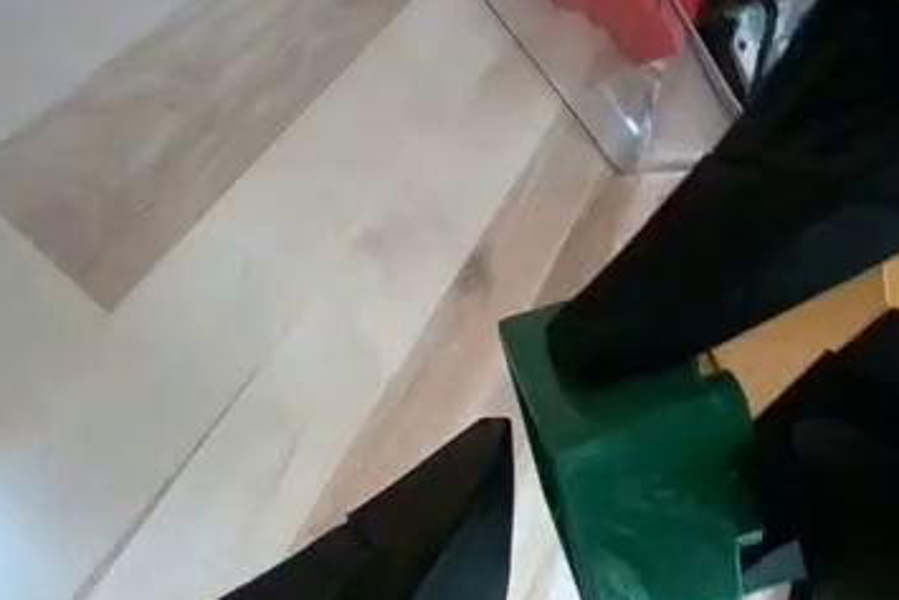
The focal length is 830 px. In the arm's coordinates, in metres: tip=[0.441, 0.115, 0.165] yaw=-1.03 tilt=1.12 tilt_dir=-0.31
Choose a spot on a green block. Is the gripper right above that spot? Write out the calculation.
Green block: pixel (641, 439)
Going straight down, the gripper lands at: (34, 492)
Offset right in the picture ≈ -0.018 m, after correcting for the viewing angle (in raw pixels, the point is right of the landing spot)
Offset up in the picture ≈ 0.001 m
Picture right, in the arm's axes = (cos(yaw), sin(yaw)) = (cos(-1.03), sin(-1.03)) = (0.515, -0.857)
Picture up, in the arm's axes = (-sin(yaw), cos(yaw)) = (0.857, 0.515)
Move = offset right × picture right + offset up × picture up = -0.018 × (0.515, -0.857) + 0.001 × (0.857, 0.515) = (-0.008, 0.016) m
Goal = tip + move = (0.441, 0.115) + (-0.008, 0.016) = (0.433, 0.131) m
Length of the move = √((-0.008)² + 0.016²) = 0.018 m
Lined up (within 0.02 m)? 0.018 < 0.02, so yes
